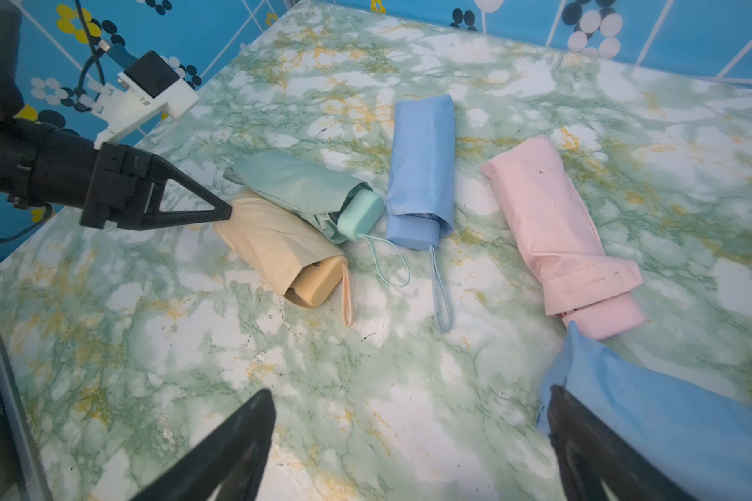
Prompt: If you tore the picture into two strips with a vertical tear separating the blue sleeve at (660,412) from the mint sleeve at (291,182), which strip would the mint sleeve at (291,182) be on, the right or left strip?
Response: left

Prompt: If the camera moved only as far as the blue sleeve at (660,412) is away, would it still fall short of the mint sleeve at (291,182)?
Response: yes

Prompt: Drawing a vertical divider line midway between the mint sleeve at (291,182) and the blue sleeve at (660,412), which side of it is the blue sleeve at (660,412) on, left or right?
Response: right

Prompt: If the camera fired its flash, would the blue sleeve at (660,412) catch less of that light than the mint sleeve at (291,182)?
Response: no

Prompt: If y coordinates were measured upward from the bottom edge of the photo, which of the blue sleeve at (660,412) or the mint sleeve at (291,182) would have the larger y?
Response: the mint sleeve

